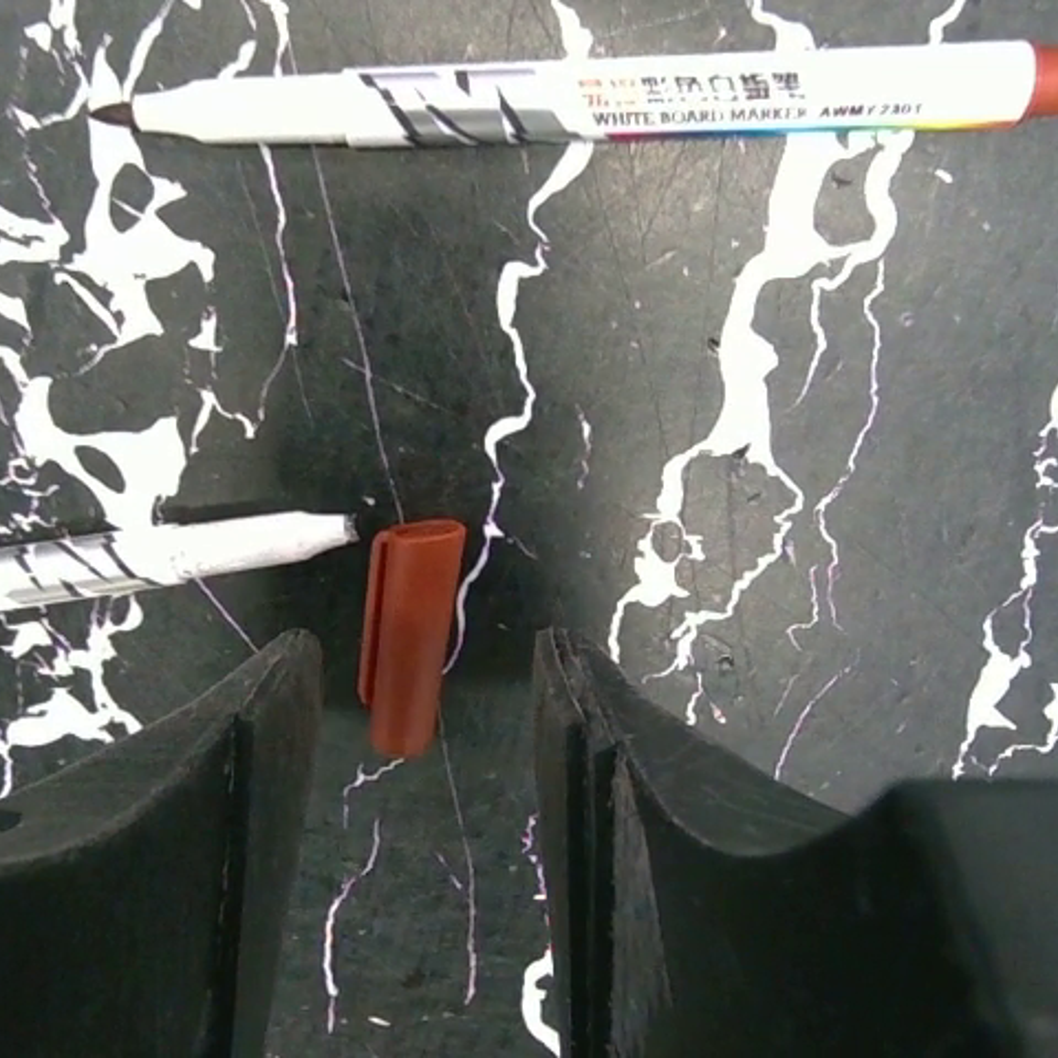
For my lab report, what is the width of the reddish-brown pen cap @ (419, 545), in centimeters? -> 1.4
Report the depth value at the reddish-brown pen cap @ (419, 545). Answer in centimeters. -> 15.3
